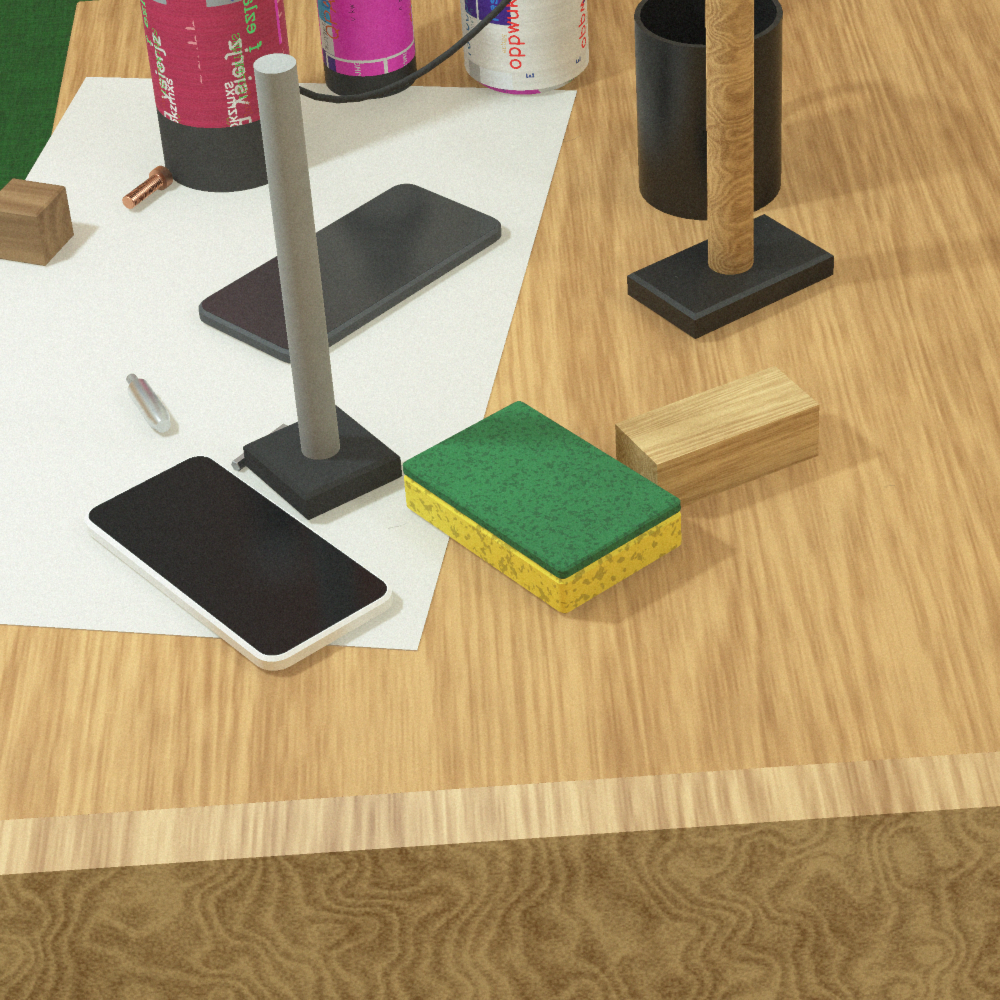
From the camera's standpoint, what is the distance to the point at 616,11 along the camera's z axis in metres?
1.590

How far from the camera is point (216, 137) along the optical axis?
1422 mm

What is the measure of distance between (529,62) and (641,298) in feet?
0.753

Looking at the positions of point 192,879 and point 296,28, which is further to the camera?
point 296,28

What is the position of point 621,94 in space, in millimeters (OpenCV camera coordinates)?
(69, -232, 1507)

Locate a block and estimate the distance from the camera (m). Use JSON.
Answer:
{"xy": [722, 436], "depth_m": 1.187}

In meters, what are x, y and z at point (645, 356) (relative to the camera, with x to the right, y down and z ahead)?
(0.071, -0.070, 1.293)

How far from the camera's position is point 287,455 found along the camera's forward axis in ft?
3.993

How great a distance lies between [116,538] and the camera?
118.5cm

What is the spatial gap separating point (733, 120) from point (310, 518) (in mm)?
283

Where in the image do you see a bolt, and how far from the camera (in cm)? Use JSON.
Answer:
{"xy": [149, 186], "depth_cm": 143.5}

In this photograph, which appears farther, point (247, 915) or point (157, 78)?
point (157, 78)

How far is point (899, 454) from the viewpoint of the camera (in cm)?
121.8

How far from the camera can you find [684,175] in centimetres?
137.9

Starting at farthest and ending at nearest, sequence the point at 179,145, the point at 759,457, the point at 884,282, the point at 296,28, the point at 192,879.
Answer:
1. the point at 296,28
2. the point at 179,145
3. the point at 884,282
4. the point at 759,457
5. the point at 192,879

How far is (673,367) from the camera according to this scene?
1.285m

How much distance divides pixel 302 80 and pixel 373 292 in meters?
0.254

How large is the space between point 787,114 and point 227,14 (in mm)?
321

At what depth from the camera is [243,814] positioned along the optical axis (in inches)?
26.76
